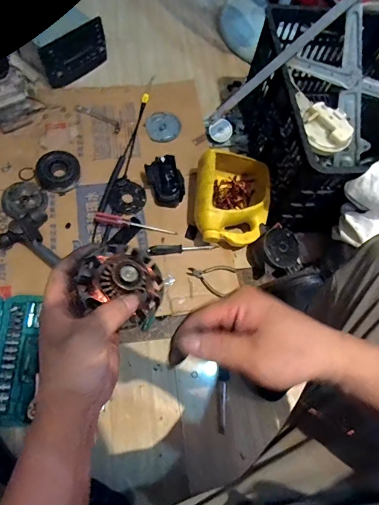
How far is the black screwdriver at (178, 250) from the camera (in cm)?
87.6
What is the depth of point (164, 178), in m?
0.89
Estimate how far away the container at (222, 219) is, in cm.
88.4
